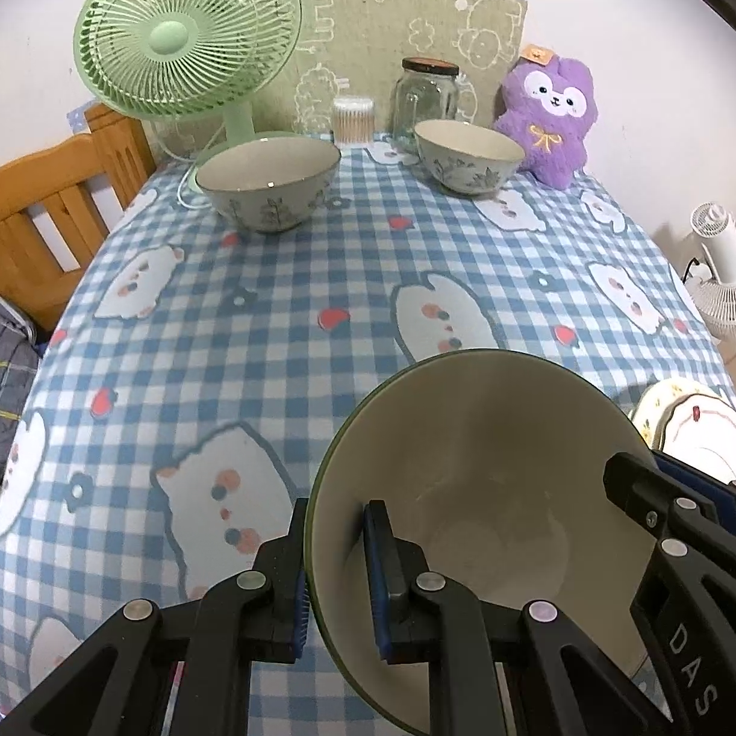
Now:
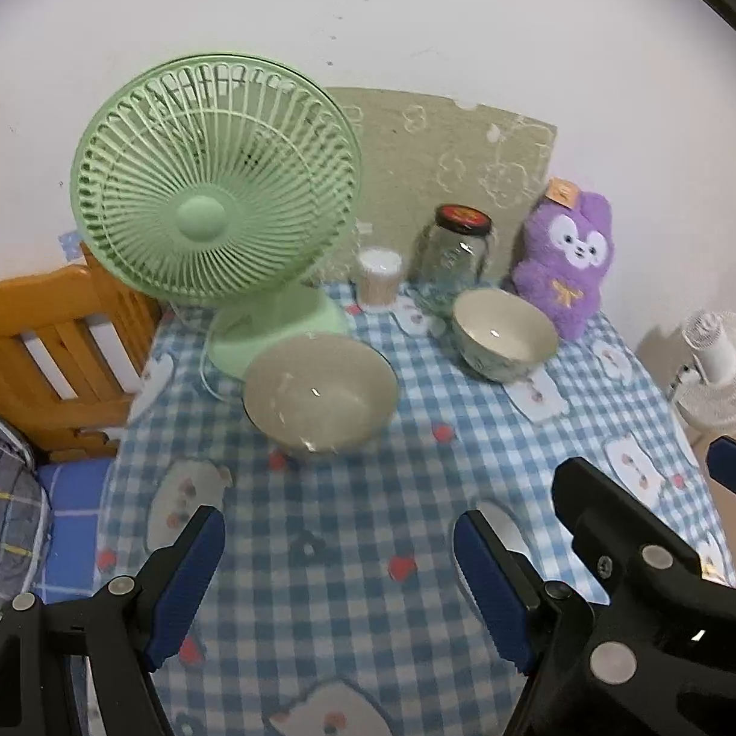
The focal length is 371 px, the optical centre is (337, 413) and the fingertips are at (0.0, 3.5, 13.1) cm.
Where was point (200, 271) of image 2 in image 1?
[168, 81]
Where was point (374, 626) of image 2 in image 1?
[292, 370]
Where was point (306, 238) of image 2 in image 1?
[253, 43]
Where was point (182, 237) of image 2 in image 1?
[153, 53]
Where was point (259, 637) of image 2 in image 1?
[170, 381]
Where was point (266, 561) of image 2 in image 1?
[196, 313]
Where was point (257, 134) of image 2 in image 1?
out of view
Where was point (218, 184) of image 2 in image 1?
[183, 11]
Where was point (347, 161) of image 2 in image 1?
out of view
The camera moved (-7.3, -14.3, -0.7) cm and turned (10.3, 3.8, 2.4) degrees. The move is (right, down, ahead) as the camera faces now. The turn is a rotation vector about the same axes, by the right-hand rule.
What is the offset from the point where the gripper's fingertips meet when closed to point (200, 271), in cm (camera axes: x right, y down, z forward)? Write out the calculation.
In image 1: (168, 81)
Lens distortion: too large to triangulate
Depth by eye ≈ 24.2 cm
Right of the camera ≈ -10.0 cm
Down from the camera ≈ -10.3 cm
From the fingertips = (right, down, depth) - fingertips = (-10.0, -10.3, 24.2) - (0.0, 3.5, 13.1) = (-10.0, -13.8, 11.1) cm
Would the fingertips close on that exact spot? no
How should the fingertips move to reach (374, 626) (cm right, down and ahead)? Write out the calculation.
In image 1: (292, 370)
Lens distortion: too large to triangulate
Depth by eye ≈ 24.5 cm
Right of the camera ≈ 2.8 cm
Down from the camera ≈ 16.0 cm
From the fingertips = (right, down, depth) - fingertips = (2.8, 16.0, 24.5) - (0.0, 3.5, 13.1) = (2.8, 12.5, 11.4) cm
Would the fingertips close on that exact spot? no
